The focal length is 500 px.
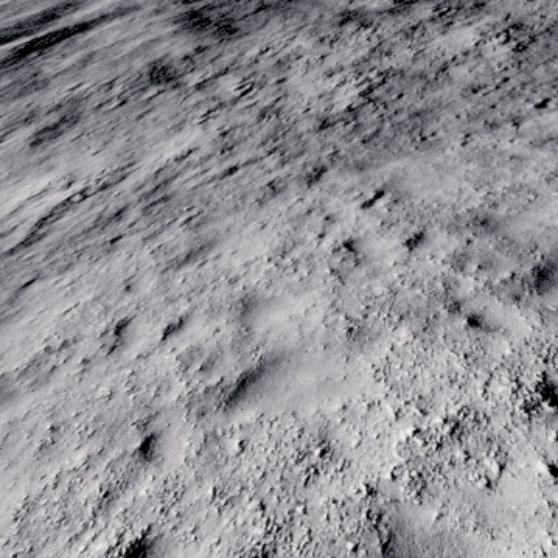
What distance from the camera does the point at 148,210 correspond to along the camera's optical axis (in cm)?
1274

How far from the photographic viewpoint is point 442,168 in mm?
11147

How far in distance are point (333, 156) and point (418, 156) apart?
2179 millimetres

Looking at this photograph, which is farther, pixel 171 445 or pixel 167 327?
pixel 167 327

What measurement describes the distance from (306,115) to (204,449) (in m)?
13.8

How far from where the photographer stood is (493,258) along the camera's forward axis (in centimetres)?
769

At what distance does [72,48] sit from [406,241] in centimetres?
4455

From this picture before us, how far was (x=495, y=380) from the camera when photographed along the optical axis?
560 centimetres

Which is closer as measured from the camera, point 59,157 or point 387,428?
point 387,428

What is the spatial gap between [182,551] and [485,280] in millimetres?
5081

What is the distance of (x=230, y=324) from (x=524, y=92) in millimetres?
11968

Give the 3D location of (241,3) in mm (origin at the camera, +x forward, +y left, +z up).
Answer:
(40168, 3157, 23400)

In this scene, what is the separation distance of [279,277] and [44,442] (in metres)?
4.26

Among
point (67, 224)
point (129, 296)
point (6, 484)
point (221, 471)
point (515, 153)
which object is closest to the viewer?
point (221, 471)

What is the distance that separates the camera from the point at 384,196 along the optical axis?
10.4 metres

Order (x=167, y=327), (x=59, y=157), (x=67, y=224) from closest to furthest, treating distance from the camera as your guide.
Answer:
(x=167, y=327) < (x=67, y=224) < (x=59, y=157)

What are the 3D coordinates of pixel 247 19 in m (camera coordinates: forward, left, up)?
(34.94, 2.29, 19.11)

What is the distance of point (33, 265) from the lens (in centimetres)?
1131

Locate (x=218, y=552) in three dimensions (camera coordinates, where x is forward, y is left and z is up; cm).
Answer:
(444, 55, -229)

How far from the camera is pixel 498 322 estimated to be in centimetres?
643

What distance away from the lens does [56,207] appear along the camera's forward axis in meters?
14.7

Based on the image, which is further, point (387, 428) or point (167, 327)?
point (167, 327)

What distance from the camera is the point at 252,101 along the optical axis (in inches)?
788
